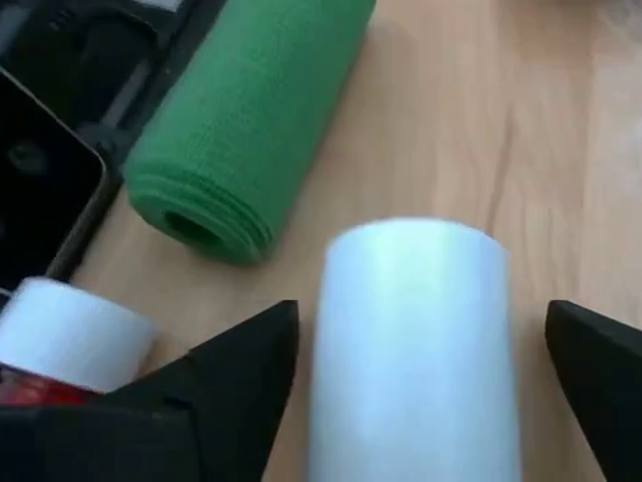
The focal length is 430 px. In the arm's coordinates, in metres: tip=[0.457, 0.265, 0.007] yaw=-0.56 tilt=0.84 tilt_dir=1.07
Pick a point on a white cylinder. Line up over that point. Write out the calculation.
White cylinder: at (411, 354)
Where the gripper would land: (421, 317)
Gap right in the picture ~ -0.003 m
Gap up in the picture ~ -0.016 m
Picture right, in the arm's axes = (cos(yaw), sin(yaw)) = (cos(-0.56), sin(-0.56)) = (0.847, -0.531)
Picture up, in the arm's axes = (-sin(yaw), cos(yaw)) = (0.531, 0.847)
Move = gap right * picture right + gap up * picture up = -0.003 * (0.847, -0.531) + (-0.016) * (0.531, 0.847) = (-0.011, -0.012) m
Target = tip + move = (0.457, 0.265) + (-0.011, -0.012) = (0.446, 0.253) m
Length of the move = sqrt((-0.011)**2 + (-0.012)**2) = 0.016 m
Lined up to begin with (within 0.02 m)? 0.016 < 0.02, so yes
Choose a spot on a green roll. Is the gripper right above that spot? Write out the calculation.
Green roll: at (250, 127)
Where the gripper would land: (421, 317)
Gap right in the picture ~ -0.039 m
Gap up in the picture ~ 0.036 m
Picture right, in the arm's axes = (cos(yaw), sin(yaw)) = (cos(-0.56), sin(-0.56)) = (0.847, -0.531)
Picture up, in the arm's axes = (-sin(yaw), cos(yaw)) = (0.531, 0.847)
Move = gap right * picture right + gap up * picture up = -0.039 * (0.847, -0.531) + 0.036 * (0.531, 0.847) = (-0.014, 0.051) m
Target = tip + move = (0.457, 0.265) + (-0.014, 0.051) = (0.443, 0.316) m
Length of the move = sqrt((-0.014)**2 + 0.051**2) = 0.053 m
Lined up (within 0.02 m)? 0.053 >= 0.02, so no
